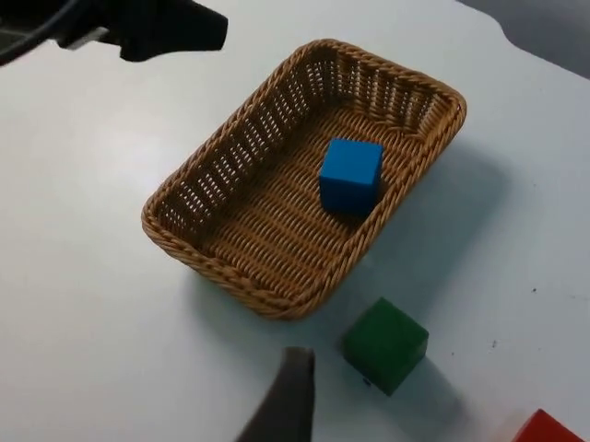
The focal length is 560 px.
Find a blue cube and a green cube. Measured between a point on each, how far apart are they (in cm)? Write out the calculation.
Blue cube: at (350, 175), depth ≈ 51.4 cm
Green cube: at (385, 343), depth ≈ 44.2 cm
Gap across the image ≈ 14.2 cm
Depth gap = 51.4 − 44.2 = 7.2 cm
Straight-line distance = √(gap across the image² + depth gap²) = √(14.2² + 7.2²) = 15.9 cm
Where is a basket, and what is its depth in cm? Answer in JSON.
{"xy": [258, 299], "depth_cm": 45.4}
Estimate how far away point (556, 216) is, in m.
0.544
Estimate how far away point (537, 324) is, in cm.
49.0
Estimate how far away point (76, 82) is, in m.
0.714
